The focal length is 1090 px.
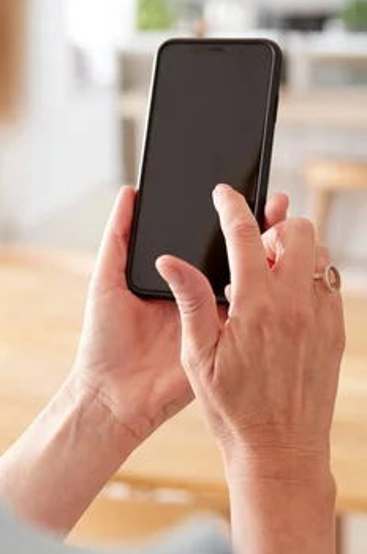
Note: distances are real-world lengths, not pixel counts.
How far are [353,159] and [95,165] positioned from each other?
2857 mm

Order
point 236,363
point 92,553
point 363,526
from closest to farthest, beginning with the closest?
point 92,553
point 236,363
point 363,526

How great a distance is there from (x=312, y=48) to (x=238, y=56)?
18.0 feet

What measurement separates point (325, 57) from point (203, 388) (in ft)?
18.9

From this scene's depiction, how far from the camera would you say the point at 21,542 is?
41cm

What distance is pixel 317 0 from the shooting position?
7249mm

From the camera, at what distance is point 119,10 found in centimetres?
731

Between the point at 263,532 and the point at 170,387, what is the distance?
0.27 metres

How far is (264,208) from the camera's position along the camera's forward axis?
1.05m

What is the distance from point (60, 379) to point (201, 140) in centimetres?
65

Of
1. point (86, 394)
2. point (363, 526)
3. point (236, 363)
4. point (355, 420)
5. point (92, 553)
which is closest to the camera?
point (92, 553)

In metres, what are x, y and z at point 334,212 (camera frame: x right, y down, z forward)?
(0.61, -0.26, 4.38)

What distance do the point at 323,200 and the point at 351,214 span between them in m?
0.18

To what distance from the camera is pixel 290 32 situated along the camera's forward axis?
22.8 ft

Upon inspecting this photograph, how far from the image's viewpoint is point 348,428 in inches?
58.9

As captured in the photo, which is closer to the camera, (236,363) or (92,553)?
(92,553)

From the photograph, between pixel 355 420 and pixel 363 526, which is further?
pixel 363 526

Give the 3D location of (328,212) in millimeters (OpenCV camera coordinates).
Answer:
(572, -253, 4311)

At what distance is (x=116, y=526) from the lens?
53.1 inches

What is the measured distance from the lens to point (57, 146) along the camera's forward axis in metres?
6.30

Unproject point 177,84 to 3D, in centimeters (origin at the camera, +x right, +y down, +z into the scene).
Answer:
(-1, -21, 117)

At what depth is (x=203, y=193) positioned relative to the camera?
1.14 metres

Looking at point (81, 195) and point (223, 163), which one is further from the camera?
point (81, 195)
